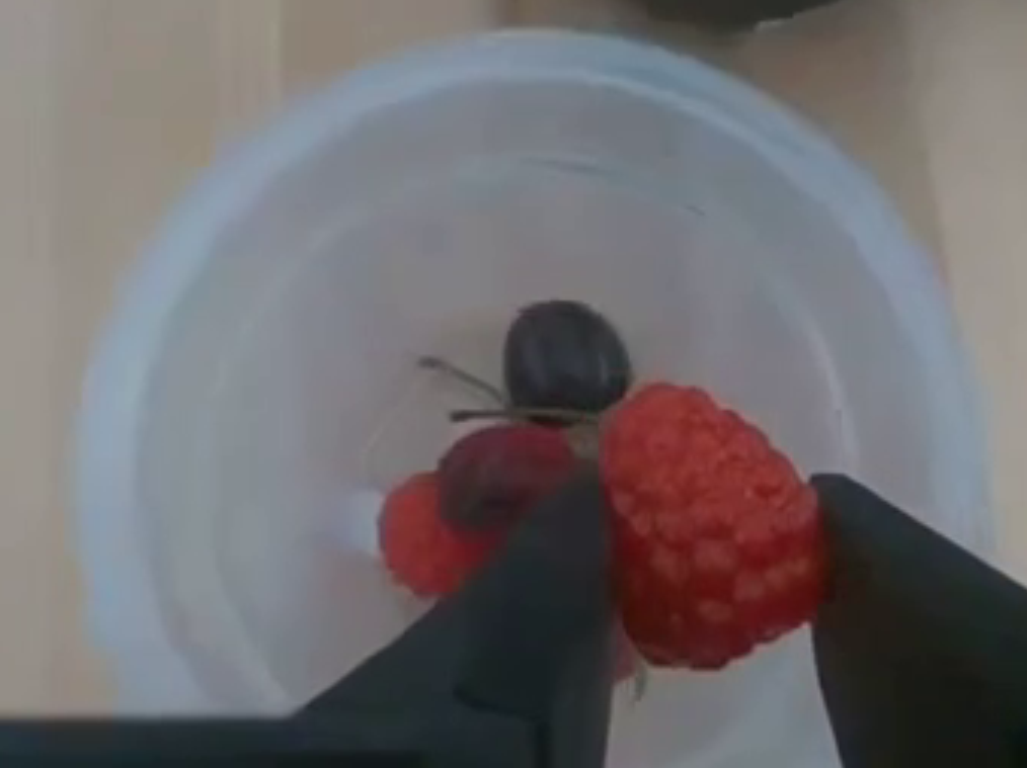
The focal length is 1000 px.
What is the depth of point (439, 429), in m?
0.189
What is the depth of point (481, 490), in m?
0.149
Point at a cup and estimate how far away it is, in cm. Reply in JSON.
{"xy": [235, 347], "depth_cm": 13.0}
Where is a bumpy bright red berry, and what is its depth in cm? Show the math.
Pixel: (709, 523)
Edges: (701, 390), (729, 658)
Size in pixels = √((729 - 701)² + (658 - 390)²) = 269 px
Actual size ≈ 2.7 cm
Depth = focal length · actual size / size in pixels = 1000 · 2.7 / 269 = 10.0 cm
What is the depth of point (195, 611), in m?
0.119
